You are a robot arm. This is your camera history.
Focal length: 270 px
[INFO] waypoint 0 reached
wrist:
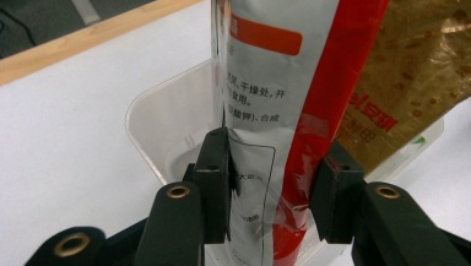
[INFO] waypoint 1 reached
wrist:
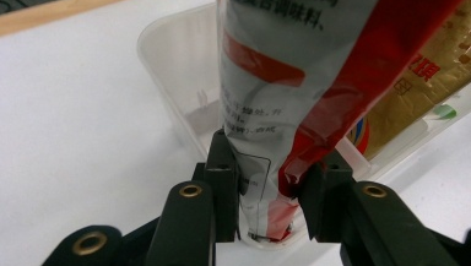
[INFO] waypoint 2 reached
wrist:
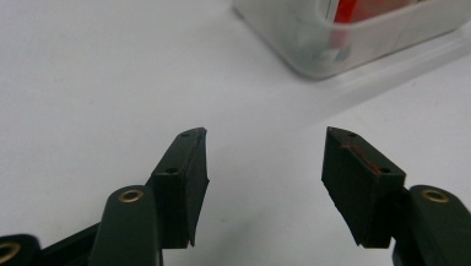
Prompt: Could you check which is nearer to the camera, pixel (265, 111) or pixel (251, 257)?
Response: Pixel (251, 257).

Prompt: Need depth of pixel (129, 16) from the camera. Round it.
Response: 24 centimetres.

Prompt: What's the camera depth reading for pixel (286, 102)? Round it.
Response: 19 centimetres.

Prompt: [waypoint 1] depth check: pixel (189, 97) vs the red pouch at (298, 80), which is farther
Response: Pixel (189, 97).

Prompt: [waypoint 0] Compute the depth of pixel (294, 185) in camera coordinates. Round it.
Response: 8 centimetres.

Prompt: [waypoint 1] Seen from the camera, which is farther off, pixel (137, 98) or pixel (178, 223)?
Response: Pixel (137, 98).

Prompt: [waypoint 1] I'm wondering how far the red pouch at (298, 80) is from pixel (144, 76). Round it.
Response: 23 centimetres.

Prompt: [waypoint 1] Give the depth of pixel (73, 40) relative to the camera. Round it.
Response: 27 centimetres.

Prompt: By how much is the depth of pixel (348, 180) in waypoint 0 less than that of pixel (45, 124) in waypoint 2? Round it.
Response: 9 centimetres.

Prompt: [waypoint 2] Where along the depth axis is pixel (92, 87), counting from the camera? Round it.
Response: 18 centimetres.

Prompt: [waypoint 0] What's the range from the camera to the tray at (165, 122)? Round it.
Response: 20 centimetres.

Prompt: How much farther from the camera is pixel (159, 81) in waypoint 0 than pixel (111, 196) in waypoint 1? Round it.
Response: 9 centimetres.

